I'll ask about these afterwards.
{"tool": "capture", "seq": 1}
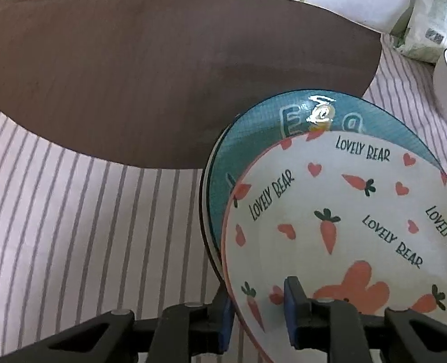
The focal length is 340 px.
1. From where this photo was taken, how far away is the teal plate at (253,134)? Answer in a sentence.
I'd say 19.2 cm.
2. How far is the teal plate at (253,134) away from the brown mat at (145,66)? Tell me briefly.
14.4 cm or so.
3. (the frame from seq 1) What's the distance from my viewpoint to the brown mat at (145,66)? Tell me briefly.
Estimated at 28.0 cm.
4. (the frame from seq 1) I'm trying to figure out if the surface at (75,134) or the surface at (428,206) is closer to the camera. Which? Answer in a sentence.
It's the surface at (428,206).
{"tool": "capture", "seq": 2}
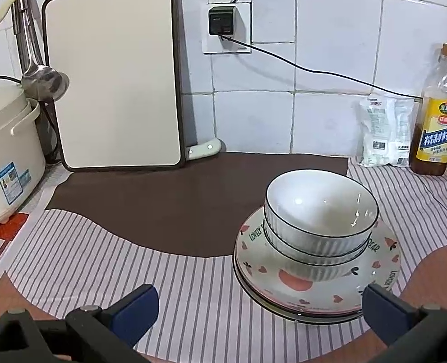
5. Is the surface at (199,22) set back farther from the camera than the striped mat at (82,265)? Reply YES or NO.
YES
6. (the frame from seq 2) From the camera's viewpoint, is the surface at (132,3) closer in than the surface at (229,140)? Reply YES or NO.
YES
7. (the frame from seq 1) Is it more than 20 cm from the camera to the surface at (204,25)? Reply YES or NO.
YES
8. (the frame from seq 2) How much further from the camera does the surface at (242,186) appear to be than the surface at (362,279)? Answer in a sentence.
The gap is 21.3 cm.
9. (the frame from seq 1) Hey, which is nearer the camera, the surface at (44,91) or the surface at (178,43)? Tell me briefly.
the surface at (44,91)
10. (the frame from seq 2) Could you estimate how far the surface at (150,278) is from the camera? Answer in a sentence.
It's 43.4 cm away.
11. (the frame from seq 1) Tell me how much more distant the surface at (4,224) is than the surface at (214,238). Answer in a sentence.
Depth difference is 3.6 cm.
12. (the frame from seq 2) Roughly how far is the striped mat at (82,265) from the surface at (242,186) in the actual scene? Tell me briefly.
29.7 cm
